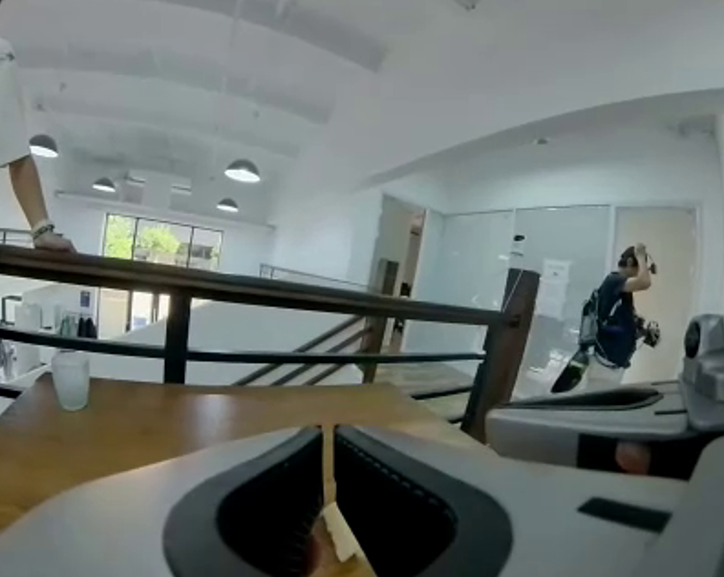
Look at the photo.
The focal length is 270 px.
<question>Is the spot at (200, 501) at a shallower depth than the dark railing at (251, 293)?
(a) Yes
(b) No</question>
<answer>a</answer>
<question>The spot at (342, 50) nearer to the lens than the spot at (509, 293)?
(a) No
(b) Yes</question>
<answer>a</answer>
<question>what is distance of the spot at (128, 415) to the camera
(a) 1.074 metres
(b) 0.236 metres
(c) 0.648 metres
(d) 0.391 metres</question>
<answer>d</answer>
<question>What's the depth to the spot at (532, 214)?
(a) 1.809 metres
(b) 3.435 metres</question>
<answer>b</answer>
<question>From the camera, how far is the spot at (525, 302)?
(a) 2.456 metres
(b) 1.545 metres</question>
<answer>b</answer>
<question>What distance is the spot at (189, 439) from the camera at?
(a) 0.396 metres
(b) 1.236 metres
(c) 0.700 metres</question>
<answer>a</answer>
